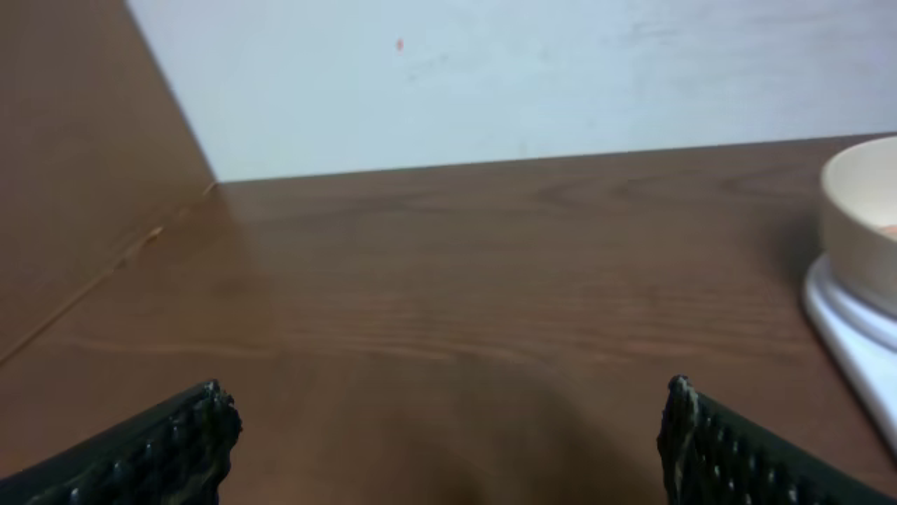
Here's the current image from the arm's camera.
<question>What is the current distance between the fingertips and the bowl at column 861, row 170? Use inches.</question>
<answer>15.5 in</answer>
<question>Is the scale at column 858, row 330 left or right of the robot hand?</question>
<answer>right</answer>
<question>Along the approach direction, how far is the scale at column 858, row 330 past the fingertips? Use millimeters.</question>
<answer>169 mm</answer>
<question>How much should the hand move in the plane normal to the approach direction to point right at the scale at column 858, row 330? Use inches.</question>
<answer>right by 10.3 in, down by 4.0 in</answer>
